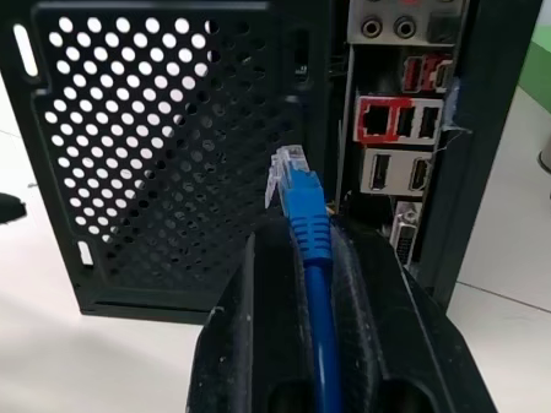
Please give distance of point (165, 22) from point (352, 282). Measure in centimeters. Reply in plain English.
About 13.0 centimetres.

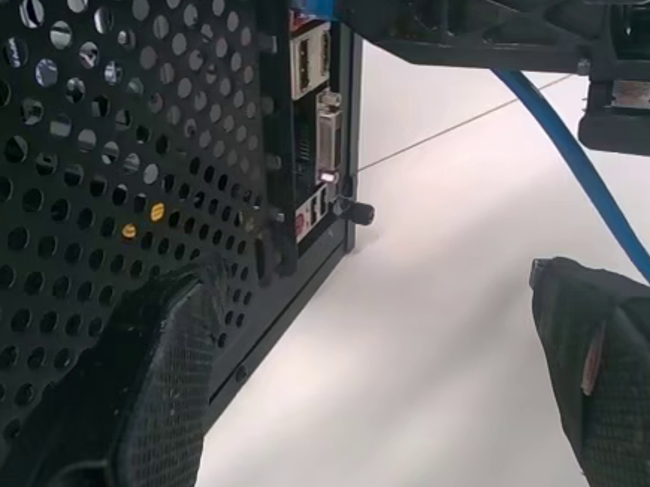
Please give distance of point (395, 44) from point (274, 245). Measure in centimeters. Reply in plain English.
About 8.5 centimetres.

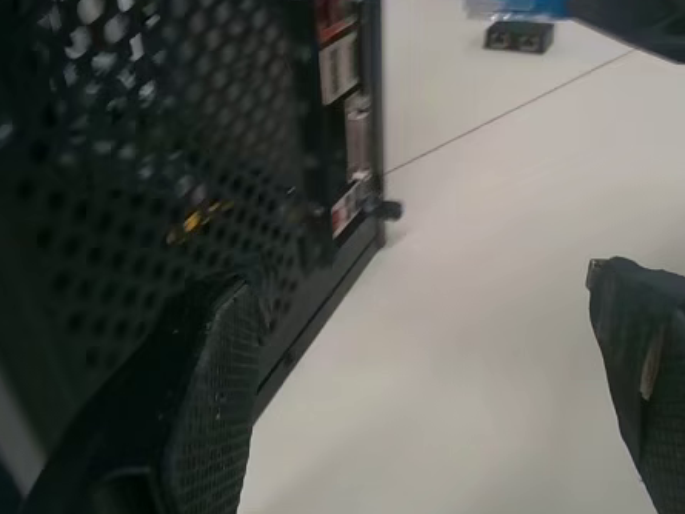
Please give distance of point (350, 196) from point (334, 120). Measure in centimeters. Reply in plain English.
About 4.0 centimetres.

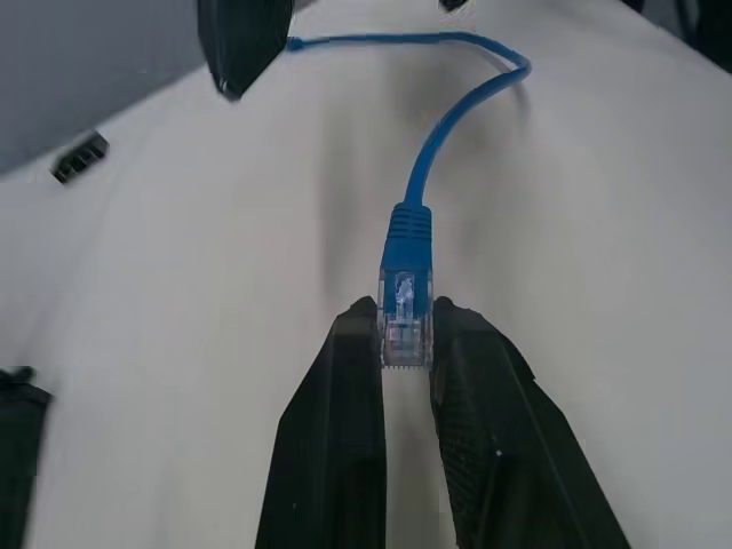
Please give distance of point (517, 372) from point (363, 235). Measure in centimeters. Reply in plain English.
About 13.5 centimetres.

